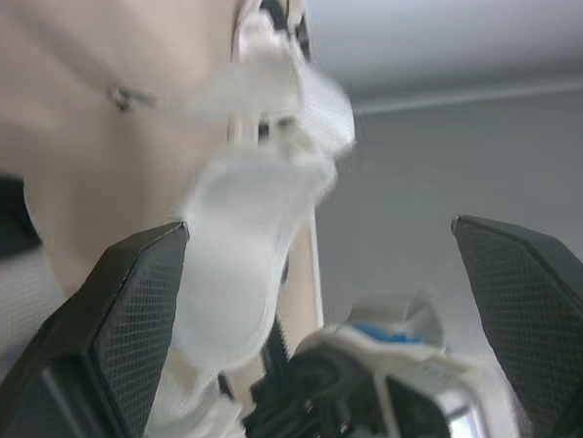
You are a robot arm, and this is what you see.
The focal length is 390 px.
The surface at [582, 298] is how far from the camera? Use a full sentence. Answer: The surface at [582, 298] has a depth from the camera of 6 cm.
what depth is the surface at [508, 263] at
Use a full sentence. Answer: The camera sees the surface at [508, 263] at a depth of 8 cm.
Given the surface at [394, 358] and the surface at [119, 432], return the one closer to the camera. Use a full sentence. Answer: For the surface at [394, 358] versus the surface at [119, 432], closer to the camera is the surface at [119, 432].
Need depth of the surface at [502, 339] from the camera. Use a full sentence. Answer: From the lens, the surface at [502, 339] is about 8 cm away.
Compute the depth of the surface at [115, 383] in camera coordinates. Use a full sentence. Answer: The distance between the lens and the surface at [115, 383] is 6 cm.
Compute the norm of the vector from the surface at [582, 298] to the surface at [508, 263]. Use a full sentence. Answer: distance from the surface at [582, 298] to the surface at [508, 263] is roughly 2 cm
Please report the distance between the lens and the surface at [164, 346]. Use a full sentence. Answer: From the look of it, the surface at [164, 346] is 8 cm from the camera.
